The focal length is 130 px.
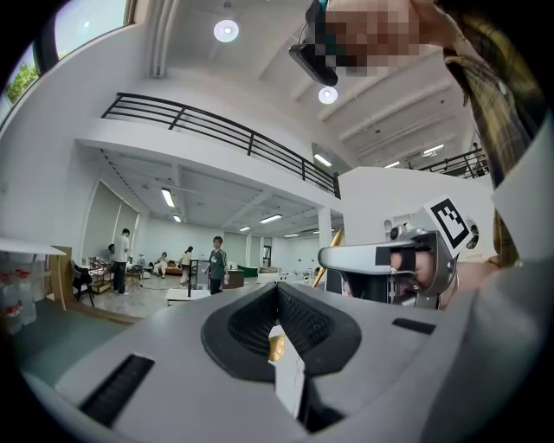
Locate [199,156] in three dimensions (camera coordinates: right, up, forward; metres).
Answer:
(-1.181, 0.997, 1.750)

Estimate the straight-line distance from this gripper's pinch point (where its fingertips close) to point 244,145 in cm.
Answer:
298.1

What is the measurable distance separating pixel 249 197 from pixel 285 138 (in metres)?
2.030

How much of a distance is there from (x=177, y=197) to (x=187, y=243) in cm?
314.8

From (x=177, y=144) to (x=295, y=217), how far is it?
4120 millimetres

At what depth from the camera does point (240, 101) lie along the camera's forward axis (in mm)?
2705

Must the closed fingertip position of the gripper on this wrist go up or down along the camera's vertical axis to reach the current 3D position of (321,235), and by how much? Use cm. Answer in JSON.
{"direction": "down", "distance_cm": 35.7}

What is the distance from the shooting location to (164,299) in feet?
8.005

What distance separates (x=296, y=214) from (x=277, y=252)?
10.502ft

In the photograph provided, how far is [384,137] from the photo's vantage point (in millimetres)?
4206

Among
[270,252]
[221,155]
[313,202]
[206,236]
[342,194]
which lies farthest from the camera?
[270,252]

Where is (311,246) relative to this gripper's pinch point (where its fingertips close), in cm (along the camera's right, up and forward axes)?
(191.1, -135.7, 662.1)

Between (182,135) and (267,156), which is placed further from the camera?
(267,156)

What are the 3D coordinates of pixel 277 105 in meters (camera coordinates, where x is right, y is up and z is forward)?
(0.072, 3.666, 3.394)

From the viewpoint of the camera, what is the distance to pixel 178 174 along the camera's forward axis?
207.1 centimetres

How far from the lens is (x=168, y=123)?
5.310ft

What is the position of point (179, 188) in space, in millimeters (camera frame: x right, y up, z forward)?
(-2165, 719, 2524)

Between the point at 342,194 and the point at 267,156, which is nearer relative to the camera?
the point at 267,156

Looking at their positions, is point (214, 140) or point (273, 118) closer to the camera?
point (214, 140)

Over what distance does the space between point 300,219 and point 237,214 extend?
2415mm

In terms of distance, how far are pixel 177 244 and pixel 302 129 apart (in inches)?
279.80

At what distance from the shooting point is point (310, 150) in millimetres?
3966

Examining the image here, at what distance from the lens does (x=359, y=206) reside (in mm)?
3247

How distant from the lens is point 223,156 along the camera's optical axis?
1.975m

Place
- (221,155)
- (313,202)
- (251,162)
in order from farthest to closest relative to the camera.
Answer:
(313,202) → (251,162) → (221,155)

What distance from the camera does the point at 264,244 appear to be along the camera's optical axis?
724.1 cm

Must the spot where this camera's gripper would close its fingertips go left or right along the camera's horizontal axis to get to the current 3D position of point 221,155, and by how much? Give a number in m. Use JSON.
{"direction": "left", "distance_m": 0.907}
